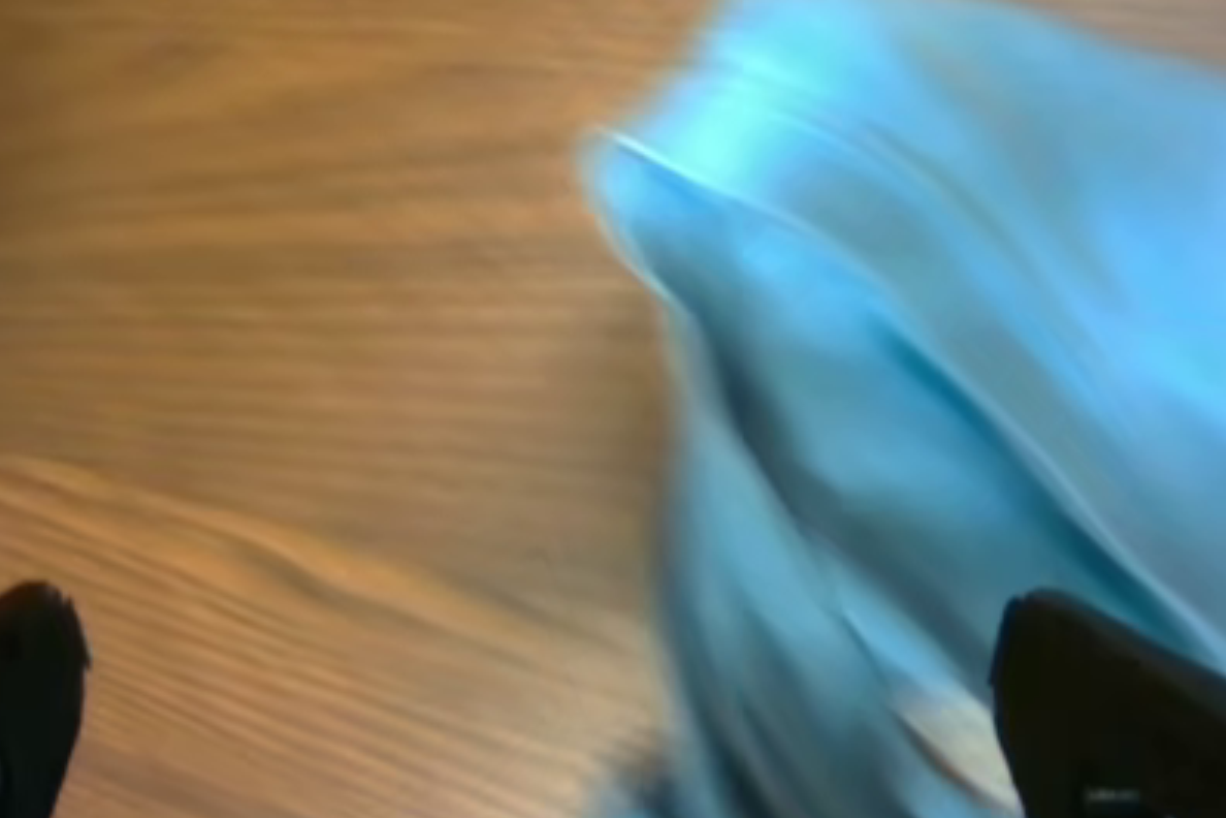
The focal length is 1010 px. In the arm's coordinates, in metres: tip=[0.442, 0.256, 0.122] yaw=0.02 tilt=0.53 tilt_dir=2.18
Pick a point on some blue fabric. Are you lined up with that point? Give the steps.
Blue fabric: pixel (1103, 339)
Spot straight below the gripper: (722, 441)
Gap right in the picture: about 0.071 m
Gap up in the picture: about 0.024 m
Picture right, in the arm's axes = (cos(yaw), sin(yaw)) = (cos(0.02), sin(0.02)) = (1.000, 0.020)
Picture up, in the arm's axes = (-sin(yaw), cos(yaw)) = (-0.020, 1.000)
Move = gap right * picture right + gap up * picture up = 0.071 * (1.000, 0.020) + 0.024 * (-0.020, 1.000) = (0.071, 0.025) m
Target = tip + move = (0.442, 0.256) + (0.071, 0.025) = (0.513, 0.281) m
Distance to move = sqrt(0.071^2 + 0.025^2) = 0.075 m
Lined up (within 0.02 m)? 0.075 >= 0.02, so no
